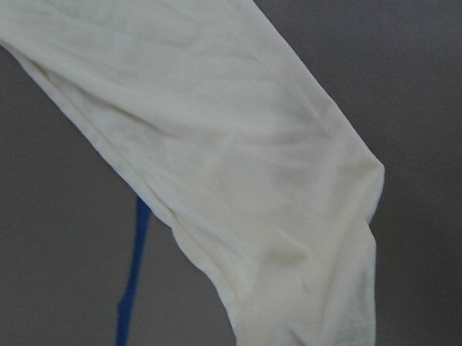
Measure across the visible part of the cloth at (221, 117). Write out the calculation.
Real span ≈ 13.2 cm
Opposite edges: (131, 186), (299, 60)
Span in pixels = √((299 − 131)² + (186 − 60)²) = 210 px
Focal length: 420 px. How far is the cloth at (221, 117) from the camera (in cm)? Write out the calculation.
Depth = focal length × real span ÷ span in pixels = 420 × 13.2 ÷ 210 = 26.4 cm
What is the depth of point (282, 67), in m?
0.251
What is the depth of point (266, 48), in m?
0.254
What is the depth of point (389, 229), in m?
0.238
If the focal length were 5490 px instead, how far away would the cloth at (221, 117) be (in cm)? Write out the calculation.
Depth = focal length × real span ÷ span in pixels = 5490 × 13.2 ÷ 210 = 345.1 cm
